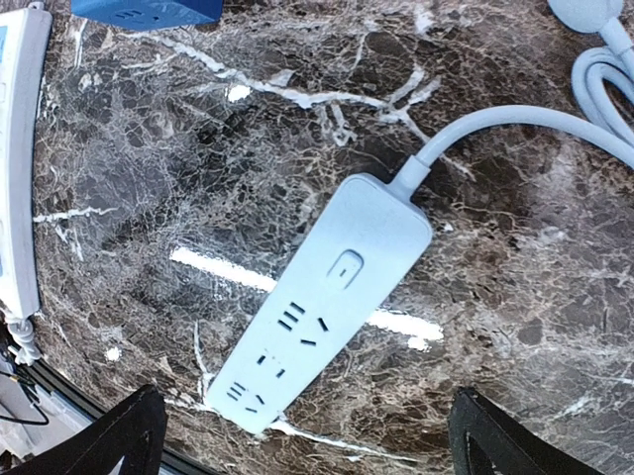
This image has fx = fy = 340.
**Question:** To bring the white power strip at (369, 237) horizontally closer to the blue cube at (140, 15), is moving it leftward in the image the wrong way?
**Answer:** no

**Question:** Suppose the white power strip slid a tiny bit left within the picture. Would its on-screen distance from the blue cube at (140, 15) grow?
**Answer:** no

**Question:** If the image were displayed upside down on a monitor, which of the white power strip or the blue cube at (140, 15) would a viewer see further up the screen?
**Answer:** the white power strip

